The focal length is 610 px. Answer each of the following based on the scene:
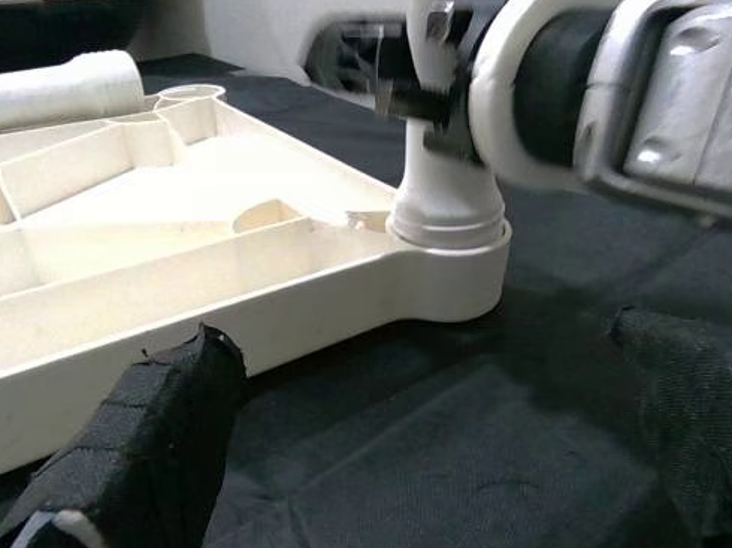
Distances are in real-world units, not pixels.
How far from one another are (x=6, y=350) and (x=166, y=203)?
7.43 inches

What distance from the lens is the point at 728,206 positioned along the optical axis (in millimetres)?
133

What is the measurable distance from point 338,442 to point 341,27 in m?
0.15

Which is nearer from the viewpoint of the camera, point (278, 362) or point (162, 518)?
point (162, 518)

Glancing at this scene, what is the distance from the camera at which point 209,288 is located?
252mm

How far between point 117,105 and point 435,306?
353 millimetres

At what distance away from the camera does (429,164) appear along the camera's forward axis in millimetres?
247

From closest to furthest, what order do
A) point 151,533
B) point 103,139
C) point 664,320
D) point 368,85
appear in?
point 151,533, point 664,320, point 368,85, point 103,139

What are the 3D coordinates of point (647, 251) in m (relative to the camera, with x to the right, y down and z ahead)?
(0.159, -0.013, 0.335)

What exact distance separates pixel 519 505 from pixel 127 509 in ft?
0.48

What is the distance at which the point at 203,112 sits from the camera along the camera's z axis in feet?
1.64

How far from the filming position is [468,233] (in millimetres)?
258

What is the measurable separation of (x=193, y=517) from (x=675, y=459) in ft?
0.22

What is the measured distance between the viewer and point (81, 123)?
17.92 inches

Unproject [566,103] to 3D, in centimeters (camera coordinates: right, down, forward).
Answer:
(5.5, -4.6, 16.3)

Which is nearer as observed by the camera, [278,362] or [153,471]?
[153,471]

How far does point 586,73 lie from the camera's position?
0.515 feet

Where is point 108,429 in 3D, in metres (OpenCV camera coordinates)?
(-0.030, 0.018, 0.071)

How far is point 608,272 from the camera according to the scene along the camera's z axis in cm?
31.4

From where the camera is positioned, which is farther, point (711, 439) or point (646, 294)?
point (646, 294)

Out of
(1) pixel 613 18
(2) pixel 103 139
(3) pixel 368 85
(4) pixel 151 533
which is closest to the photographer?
(4) pixel 151 533

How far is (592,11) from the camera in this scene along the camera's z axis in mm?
168

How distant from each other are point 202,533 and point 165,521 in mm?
12
